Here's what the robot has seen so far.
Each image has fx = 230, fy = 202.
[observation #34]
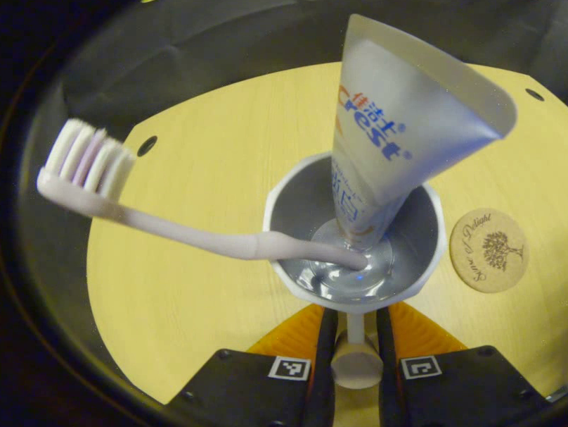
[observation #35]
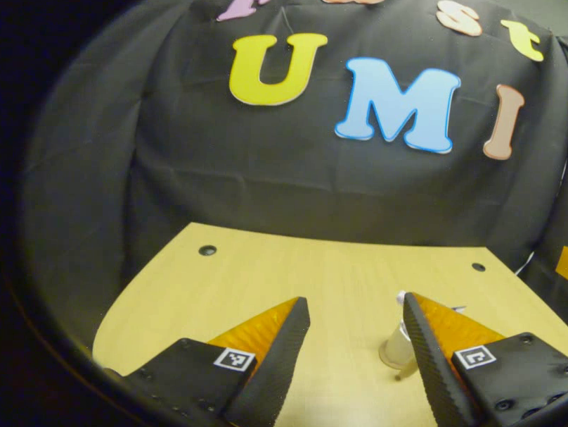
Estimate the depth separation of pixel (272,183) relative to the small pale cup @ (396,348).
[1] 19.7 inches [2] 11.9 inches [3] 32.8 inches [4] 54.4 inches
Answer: [1] 19.7 inches
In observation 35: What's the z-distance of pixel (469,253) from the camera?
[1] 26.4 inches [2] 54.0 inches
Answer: [1] 26.4 inches
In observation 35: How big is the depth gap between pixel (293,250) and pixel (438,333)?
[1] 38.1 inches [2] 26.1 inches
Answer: [2] 26.1 inches
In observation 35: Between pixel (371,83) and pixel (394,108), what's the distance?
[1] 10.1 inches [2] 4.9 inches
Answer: [2] 4.9 inches
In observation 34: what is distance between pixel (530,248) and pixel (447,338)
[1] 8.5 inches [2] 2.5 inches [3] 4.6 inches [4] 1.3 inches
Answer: [1] 8.5 inches
